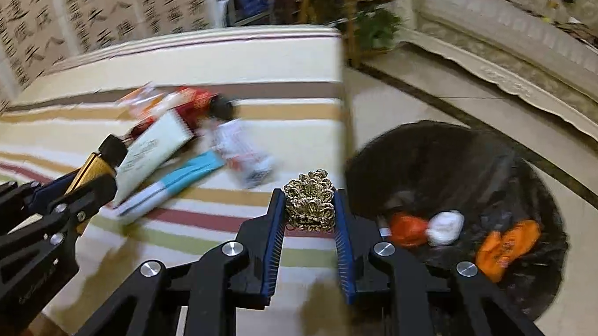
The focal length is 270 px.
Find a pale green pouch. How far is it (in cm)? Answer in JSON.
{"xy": [151, 149], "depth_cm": 19.0}
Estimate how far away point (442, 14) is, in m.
1.250
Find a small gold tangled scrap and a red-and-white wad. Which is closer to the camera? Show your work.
Small gold tangled scrap: pixel (309, 204), depth ~ 11.5 cm
Red-and-white wad: pixel (423, 228), depth ~ 30.1 cm
Compare the depths: 11.5 < 30.1
Answer: small gold tangled scrap
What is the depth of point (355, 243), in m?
0.084
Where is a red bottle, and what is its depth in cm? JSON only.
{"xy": [197, 104], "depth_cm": 23.6}
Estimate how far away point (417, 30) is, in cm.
144.8
